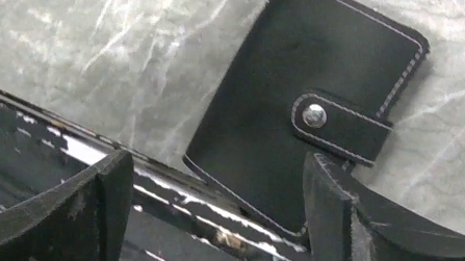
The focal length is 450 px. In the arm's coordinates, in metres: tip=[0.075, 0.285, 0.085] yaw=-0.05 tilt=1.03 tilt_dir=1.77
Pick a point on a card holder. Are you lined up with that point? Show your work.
Card holder: at (329, 58)
Where the gripper would land if lowered straight down: (273, 163)
Gap right in the image ≈ 0.027 m
Gap up in the image ≈ 0.045 m
Image right, in the arm's axes = (cos(yaw), sin(yaw)) = (cos(-0.05), sin(-0.05)) = (0.999, -0.050)
Image up, in the arm's axes = (-sin(yaw), cos(yaw)) = (0.050, 0.999)
Move = gap right * image right + gap up * image up = 0.027 * (0.999, -0.050) + 0.045 * (0.050, 0.999) = (0.029, 0.044) m
New position = tip + move = (0.075, 0.285) + (0.029, 0.044) = (0.104, 0.329) m
Distance to move = sqrt(0.029^2 + 0.044^2) = 0.053 m
Lined up (within 0.02 m)? 0.053 >= 0.02, so no
